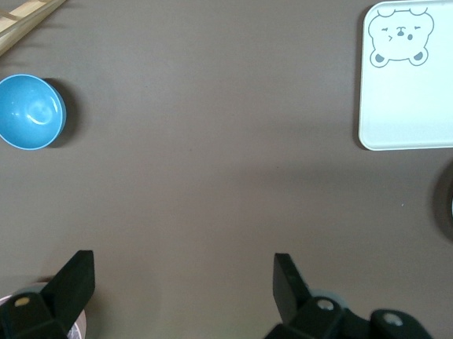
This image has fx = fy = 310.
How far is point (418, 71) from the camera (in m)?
0.558
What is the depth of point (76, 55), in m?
0.570
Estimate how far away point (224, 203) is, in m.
0.613
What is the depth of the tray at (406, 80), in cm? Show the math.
Physical span: about 26.7 cm
Edges: (405, 1), (405, 148)
Apparent span = 148 - 1 = 147 px
Depth = focal length * physical span / apparent span = 310 * 26.7 / 147 = 56.3 cm
